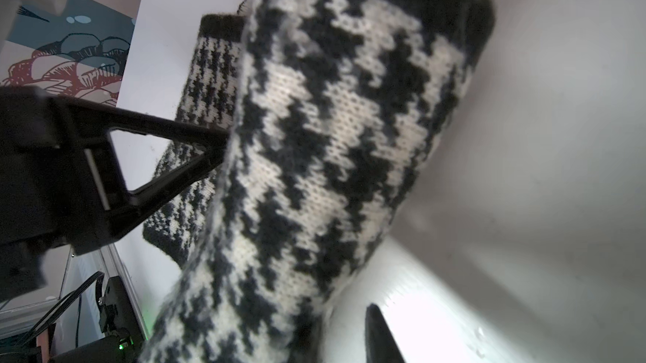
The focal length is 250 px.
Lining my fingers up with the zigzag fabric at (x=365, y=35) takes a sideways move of 0.6 centimetres right.
